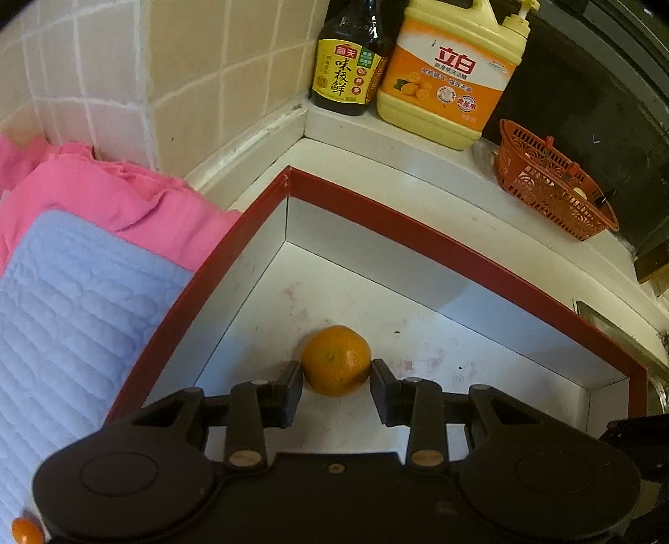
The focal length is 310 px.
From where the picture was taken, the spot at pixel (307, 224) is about 7.5 inches away.
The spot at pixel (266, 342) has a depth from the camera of 7.1 inches.
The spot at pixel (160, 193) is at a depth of 7.1 inches.
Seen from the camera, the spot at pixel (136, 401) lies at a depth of 4.2 inches.
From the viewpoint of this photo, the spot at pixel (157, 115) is 6.0 inches away.
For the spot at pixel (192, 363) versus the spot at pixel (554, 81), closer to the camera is the spot at pixel (192, 363).
